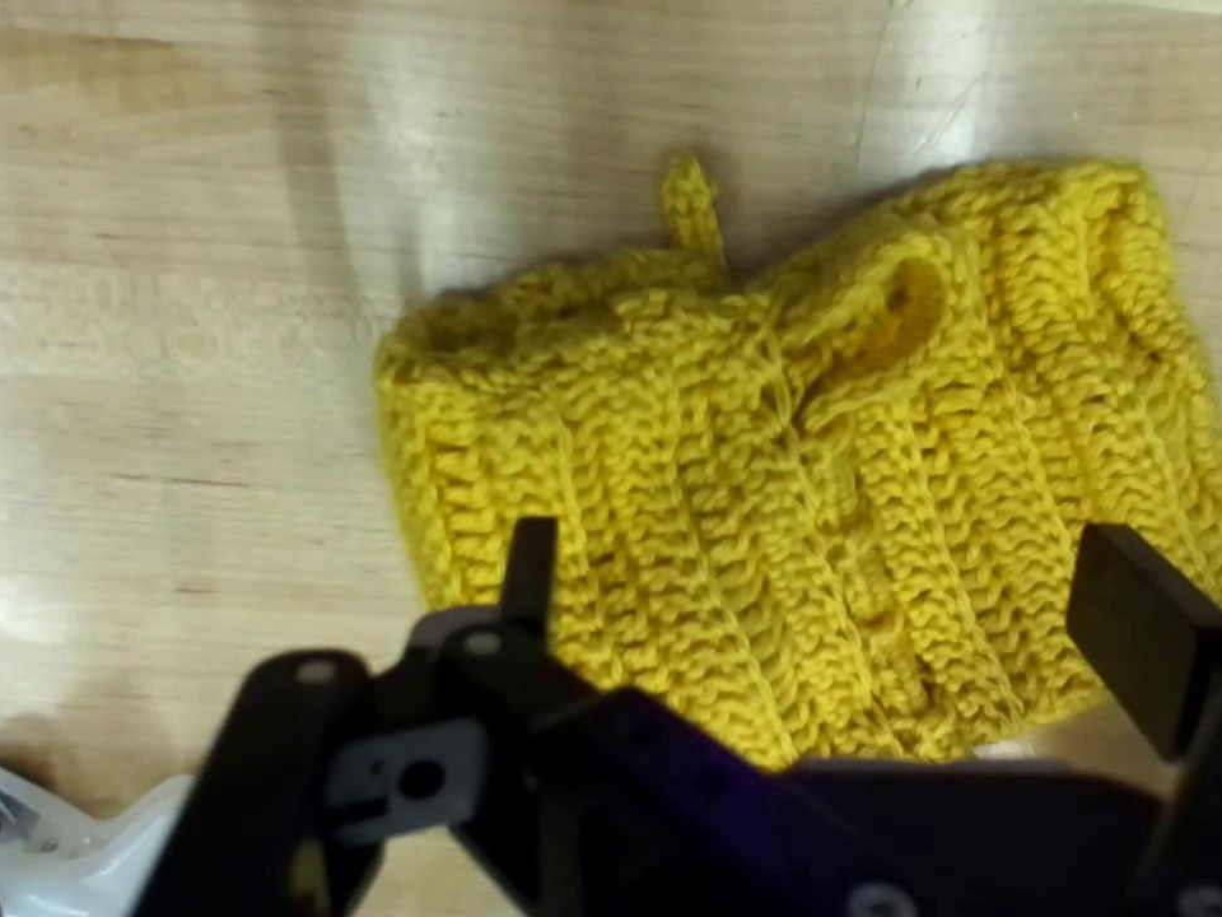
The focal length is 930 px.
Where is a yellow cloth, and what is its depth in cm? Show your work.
Pixel: (821, 447)
Edges: (421, 582), (1196, 340)
Size in pixels = √((1196 - 421)² + (582 - 340)²) = 812 px
Real size ≈ 18.8 cm
Distance = focal length × real size / size in pixels = 930 × 18.8 / 812 = 21.5 cm
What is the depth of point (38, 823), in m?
0.248
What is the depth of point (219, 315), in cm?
22.8
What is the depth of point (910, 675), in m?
0.237
